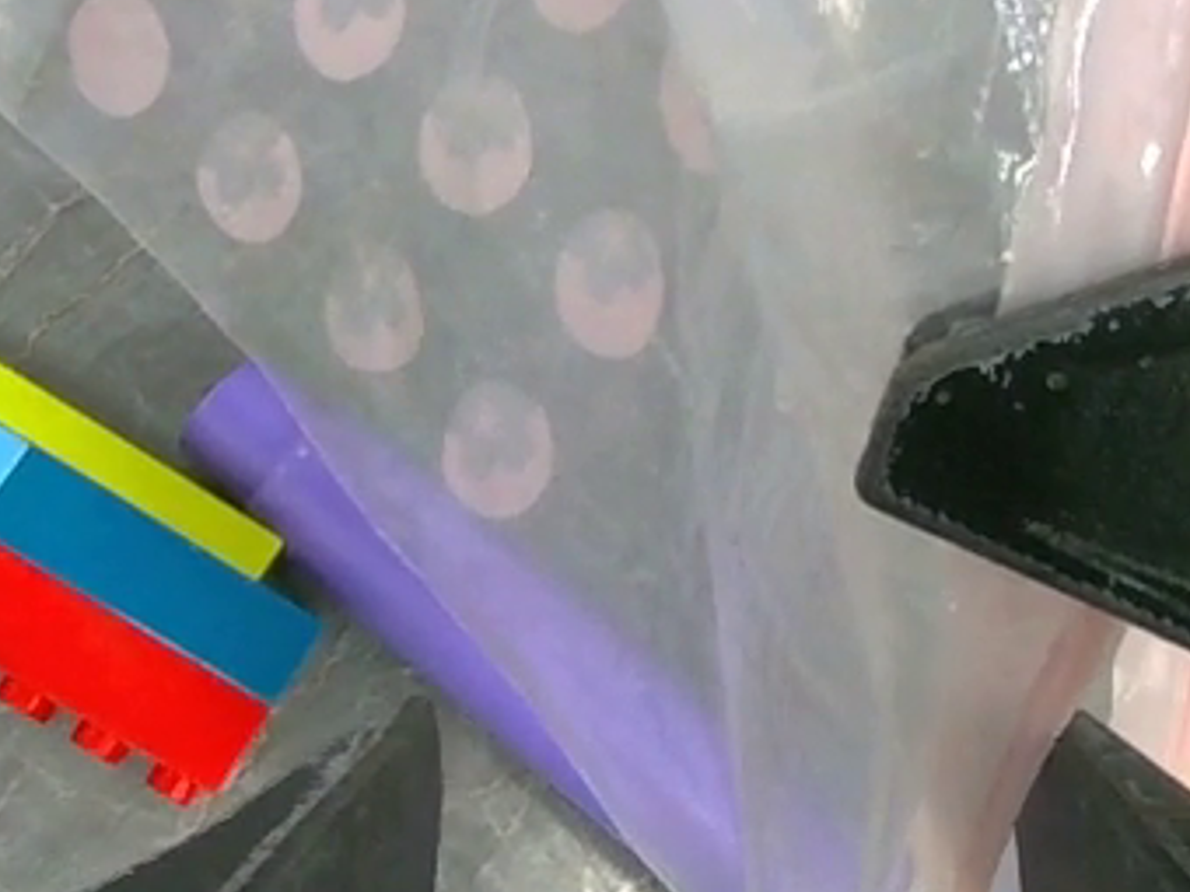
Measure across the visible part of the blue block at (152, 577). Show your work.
Actual size ≈ 6.4 cm
Edge pixels: (0, 486), (300, 666)
Size in pixels = √((300 − 0)² + (666 − 486)²) = 350 px
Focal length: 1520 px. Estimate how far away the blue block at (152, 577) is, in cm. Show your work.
Distance = focal length × actual size / size in pixels = 1520 × 6.4 / 350 = 27.8 cm
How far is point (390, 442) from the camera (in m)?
0.305
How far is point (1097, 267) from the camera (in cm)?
11.2
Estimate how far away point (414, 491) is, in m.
0.305
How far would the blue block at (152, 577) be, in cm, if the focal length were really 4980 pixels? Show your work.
Distance = focal length × actual size / size in pixels = 4980 × 6.4 / 350 = 91.1 cm
